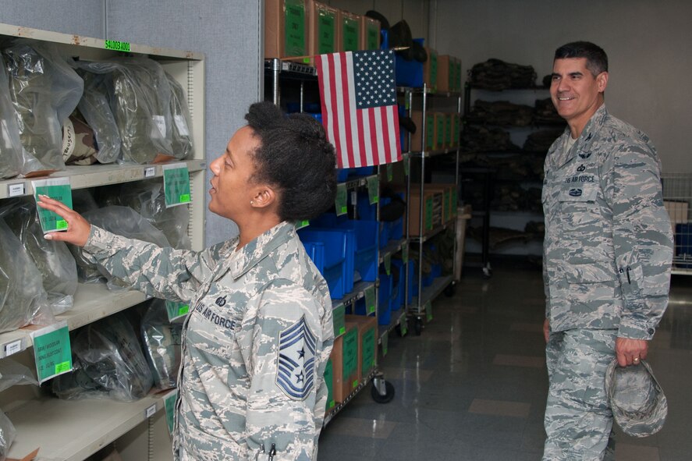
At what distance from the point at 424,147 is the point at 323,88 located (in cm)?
260

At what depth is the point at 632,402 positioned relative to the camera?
9.16ft

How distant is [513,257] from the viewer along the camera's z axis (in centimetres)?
954

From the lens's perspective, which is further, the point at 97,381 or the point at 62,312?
the point at 97,381

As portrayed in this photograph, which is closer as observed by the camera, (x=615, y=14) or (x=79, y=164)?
(x=79, y=164)

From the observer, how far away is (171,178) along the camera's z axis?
265 centimetres

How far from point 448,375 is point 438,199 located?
81.3 inches

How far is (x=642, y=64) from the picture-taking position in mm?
8984

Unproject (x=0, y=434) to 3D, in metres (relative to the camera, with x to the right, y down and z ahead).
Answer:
(-1.00, 0.59, 2.22)

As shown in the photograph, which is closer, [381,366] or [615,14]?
[381,366]

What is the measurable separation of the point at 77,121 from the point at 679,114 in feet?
26.3

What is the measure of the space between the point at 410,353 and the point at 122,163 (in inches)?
138

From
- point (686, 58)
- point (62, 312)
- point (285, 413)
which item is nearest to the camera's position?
point (285, 413)

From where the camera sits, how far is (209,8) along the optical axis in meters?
3.01

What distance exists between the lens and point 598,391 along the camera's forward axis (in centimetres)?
291

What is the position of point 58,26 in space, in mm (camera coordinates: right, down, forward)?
(-1096, -778, 2945)

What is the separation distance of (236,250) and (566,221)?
1.64 metres

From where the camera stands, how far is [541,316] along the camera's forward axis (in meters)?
6.87

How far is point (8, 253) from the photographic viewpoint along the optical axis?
2158 mm

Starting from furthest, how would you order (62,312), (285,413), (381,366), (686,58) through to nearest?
(686,58) → (381,366) → (62,312) → (285,413)

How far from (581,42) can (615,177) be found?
24.3 inches

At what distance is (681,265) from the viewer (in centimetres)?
813

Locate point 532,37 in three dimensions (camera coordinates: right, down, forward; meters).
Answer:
(2.24, -2.33, 9.28)
